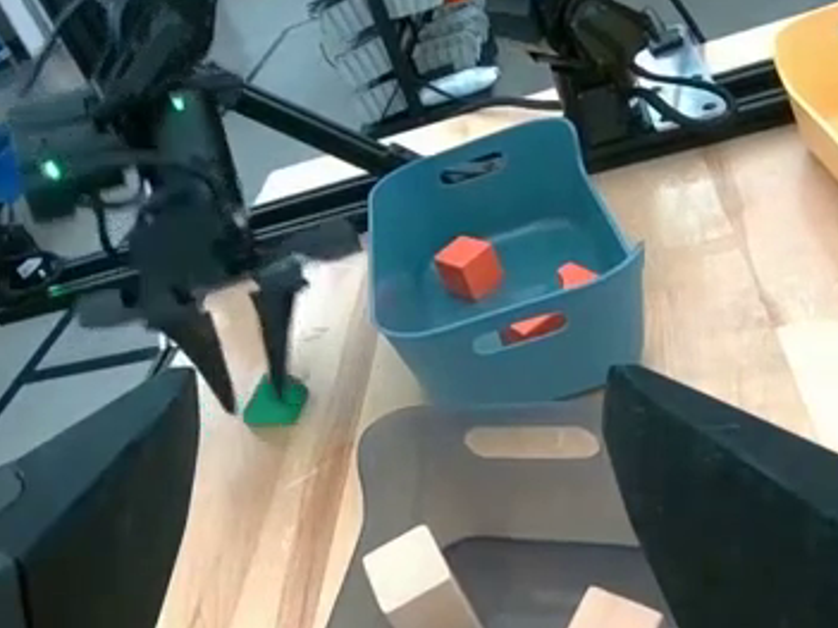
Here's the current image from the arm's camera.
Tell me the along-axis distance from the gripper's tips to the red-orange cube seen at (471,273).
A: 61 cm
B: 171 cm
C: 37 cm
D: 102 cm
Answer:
C
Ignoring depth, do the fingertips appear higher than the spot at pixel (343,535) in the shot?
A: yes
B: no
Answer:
A
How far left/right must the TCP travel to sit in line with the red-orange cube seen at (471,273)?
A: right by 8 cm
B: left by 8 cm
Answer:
A
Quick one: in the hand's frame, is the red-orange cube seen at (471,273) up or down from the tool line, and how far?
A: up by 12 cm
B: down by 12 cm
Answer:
B
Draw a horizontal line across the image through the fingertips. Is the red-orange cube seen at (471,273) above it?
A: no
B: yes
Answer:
B
